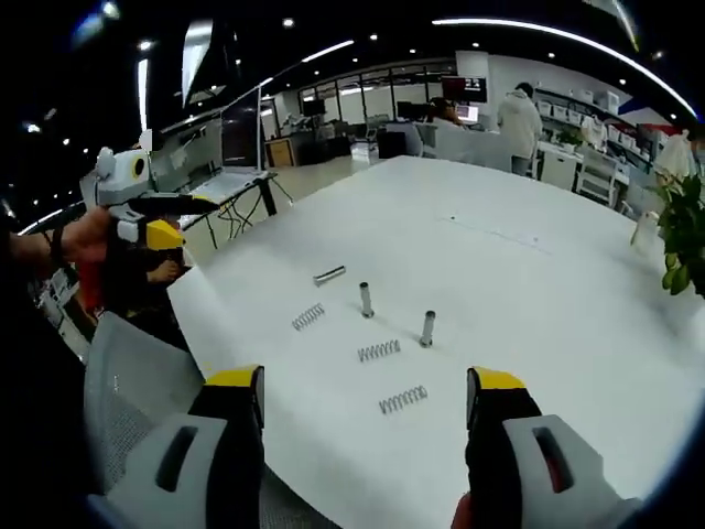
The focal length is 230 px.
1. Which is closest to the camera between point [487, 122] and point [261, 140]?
point [261, 140]
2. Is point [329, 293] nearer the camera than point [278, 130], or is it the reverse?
point [329, 293]
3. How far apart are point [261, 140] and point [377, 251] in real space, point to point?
0.461 metres
